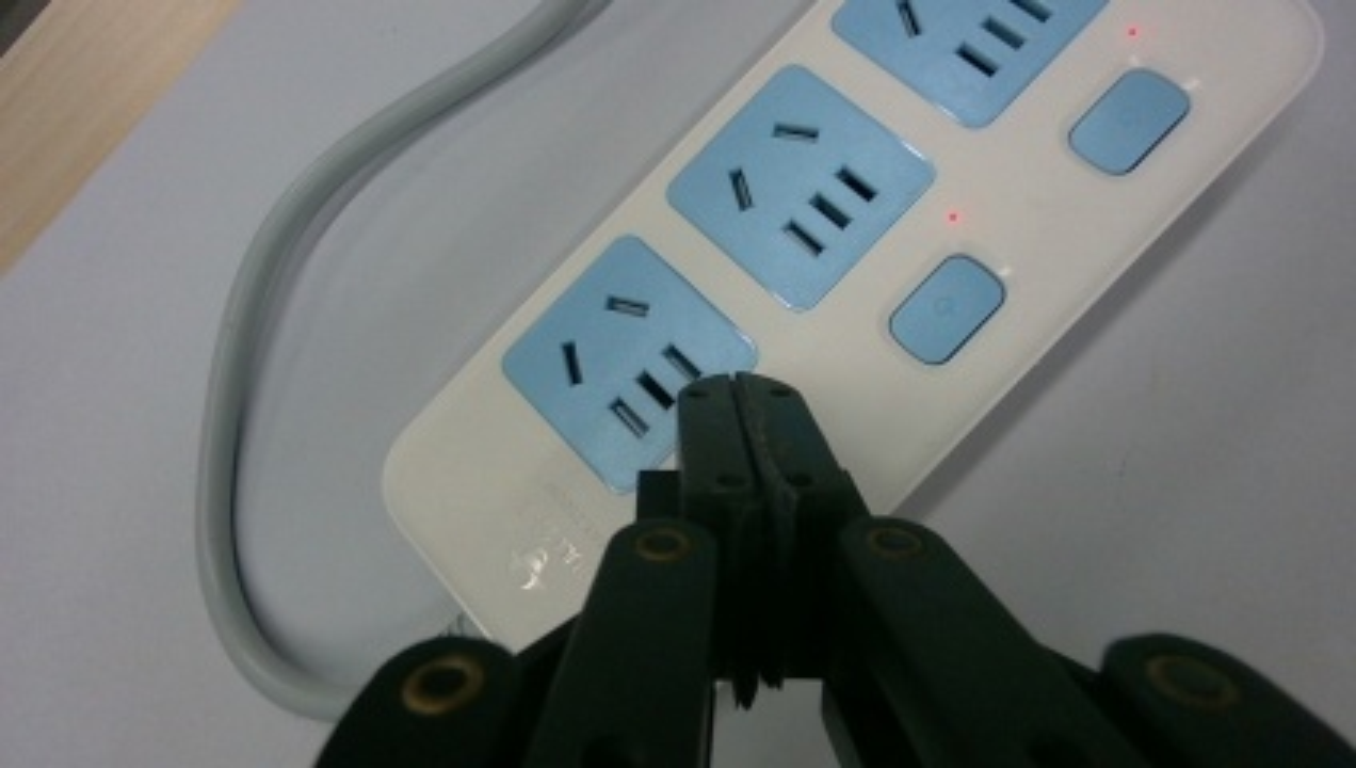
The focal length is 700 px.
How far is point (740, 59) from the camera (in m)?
0.159
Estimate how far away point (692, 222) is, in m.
0.121
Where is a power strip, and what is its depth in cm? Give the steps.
Location: (874, 235)
Endpoints: (698, 126), (990, 409)
Size in pixels = sqrt((990 - 698)**2 + (409 - 126)**2) = 407 px
True size ~ 6.9 cm
Depth = focal length * true size / size in pixels = 700 * 6.9 / 407 = 11.9 cm
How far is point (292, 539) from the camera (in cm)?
16.0
